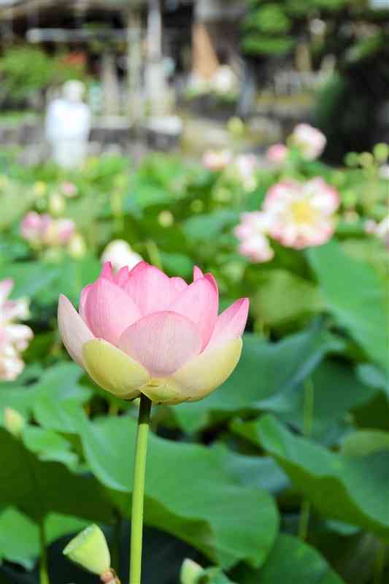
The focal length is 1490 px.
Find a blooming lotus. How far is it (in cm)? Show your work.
Location: (153, 334)
Edge pixels: (58, 321), (241, 346)
Size in the image = sqrt((241 - 58)^2 + (346 - 321)^2) = 185 px
True size: about 16.7 cm
Depth = focal length * true size / size in the image = 1490 * 16.7 / 185 = 134.5 cm
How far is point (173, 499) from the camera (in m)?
1.895
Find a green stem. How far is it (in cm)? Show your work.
Location: (307, 434)
Edge pixels: (303, 539), (309, 379)
Size in the image = sqrt((309 - 303)^2 + (539 - 379)^2) = 160 px
True size: about 26.2 cm
Depth = focal length * true size / size in the image = 1490 * 26.2 / 160 = 244.0 cm
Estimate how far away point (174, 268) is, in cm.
338.0
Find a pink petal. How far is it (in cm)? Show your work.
Location: (161, 342)
Edge pixels: (119, 344), (200, 340)
Size in the image = sqrt((200 - 119)^2 + (344 - 340)^2) = 81 px
True size: about 7.3 cm
Depth = focal length * true size / size in the image = 1490 * 7.3 / 81 = 134.3 cm
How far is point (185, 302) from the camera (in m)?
1.355
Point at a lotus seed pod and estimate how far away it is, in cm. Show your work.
Location: (90, 550)
Edge pixels: (79, 533), (104, 572)
Size in the image = sqrt((104 - 79)^2 + (572 - 533)^2) = 46 px
True size: about 4.1 cm
Depth = focal length * true size / size in the image = 1490 * 4.1 / 46 = 132.8 cm
